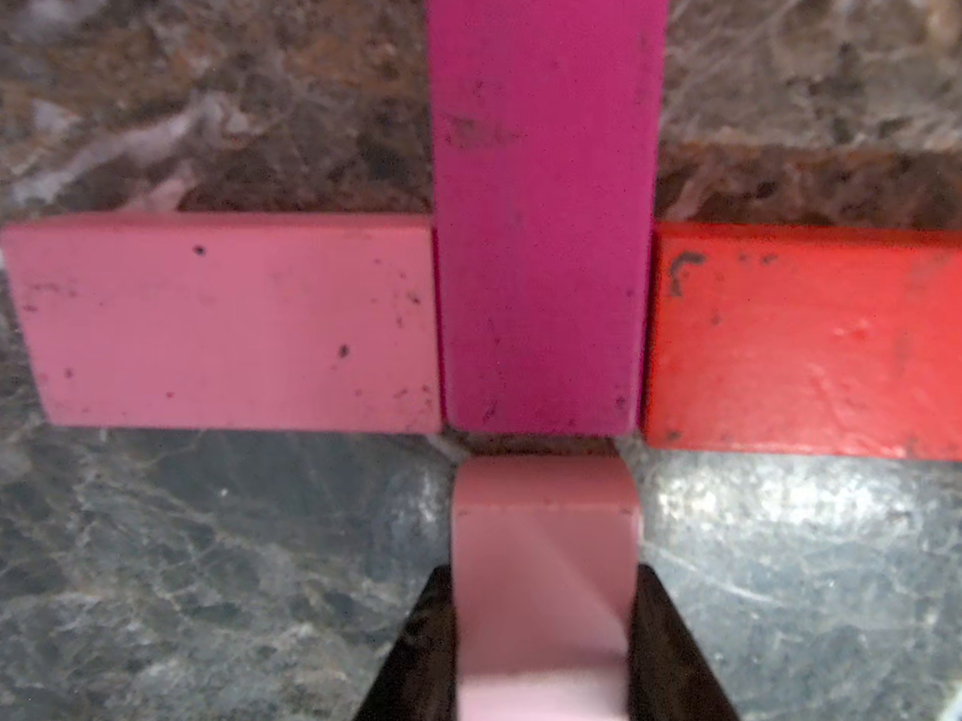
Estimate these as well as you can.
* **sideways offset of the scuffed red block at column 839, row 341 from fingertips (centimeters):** right 4.1
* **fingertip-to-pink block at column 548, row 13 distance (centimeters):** 8.9
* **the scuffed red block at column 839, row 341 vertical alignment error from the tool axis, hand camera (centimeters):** up 5.1
